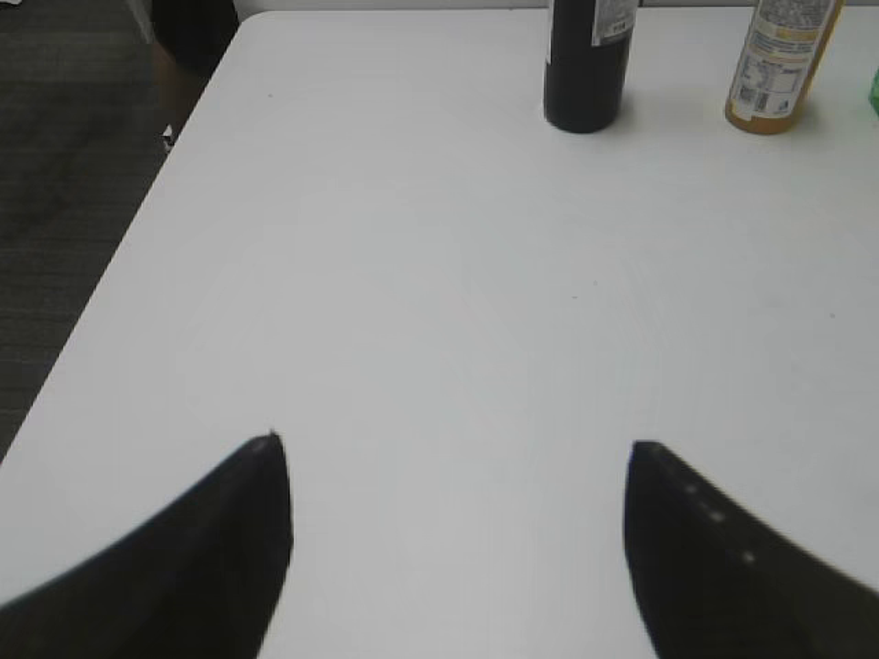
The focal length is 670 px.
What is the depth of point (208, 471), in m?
0.367
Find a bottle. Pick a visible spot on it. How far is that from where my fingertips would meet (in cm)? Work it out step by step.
Where the fingertips would meet: at (455, 506), depth ≈ 12.0 cm
Bottle: at (789, 33), depth ≈ 44.6 cm
Forward = object depth − fingertip depth = 44.6 − 12.0 = 32.6 cm
Right of the fingertips ≈ 22.6 cm
Down from the fingertips ≈ -21.4 cm
Straight-line distance = √(forward² + right² + down²) = √(32.6² + 22.6² + (-21.4)²) = 45.1 cm
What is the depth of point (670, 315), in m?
0.410
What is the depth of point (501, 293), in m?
0.431
